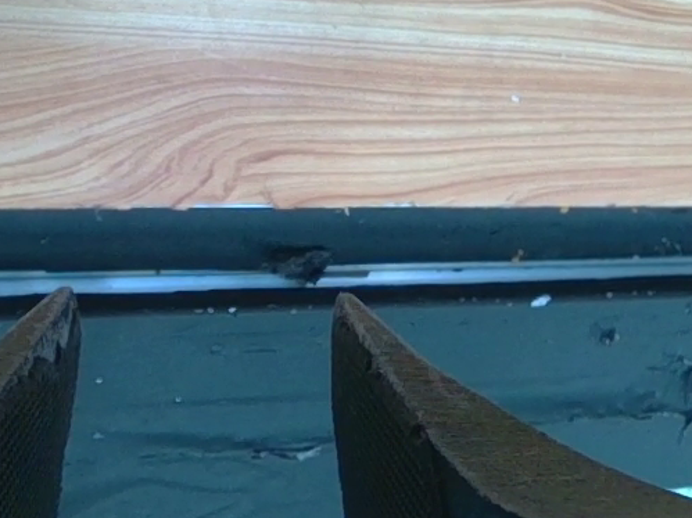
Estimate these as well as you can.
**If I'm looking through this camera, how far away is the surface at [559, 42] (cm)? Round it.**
26 centimetres

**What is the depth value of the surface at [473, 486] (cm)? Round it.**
8 centimetres

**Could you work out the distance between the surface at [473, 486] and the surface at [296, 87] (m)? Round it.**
0.17 metres

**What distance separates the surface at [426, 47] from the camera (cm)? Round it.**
24 centimetres

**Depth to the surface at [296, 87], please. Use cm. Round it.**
24 centimetres

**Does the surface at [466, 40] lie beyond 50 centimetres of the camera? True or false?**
False

